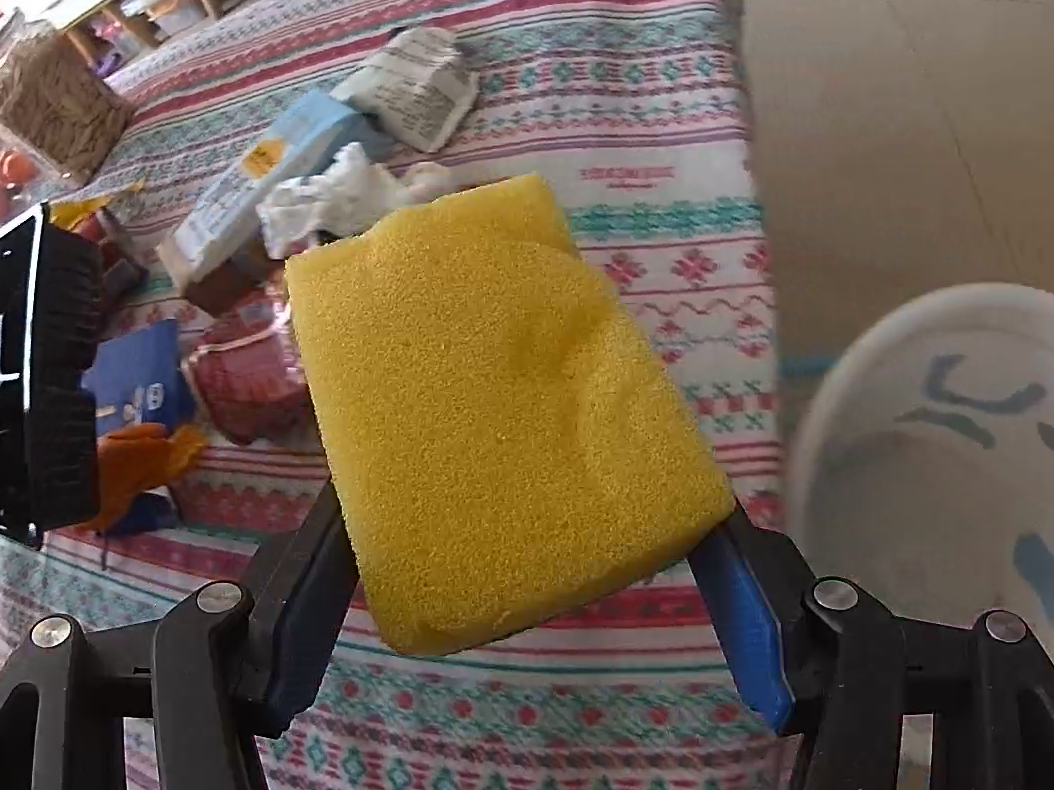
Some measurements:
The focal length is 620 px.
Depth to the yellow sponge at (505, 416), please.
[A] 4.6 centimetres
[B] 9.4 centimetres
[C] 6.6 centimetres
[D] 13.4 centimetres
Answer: B
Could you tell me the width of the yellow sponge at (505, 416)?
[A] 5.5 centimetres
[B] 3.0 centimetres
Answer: A
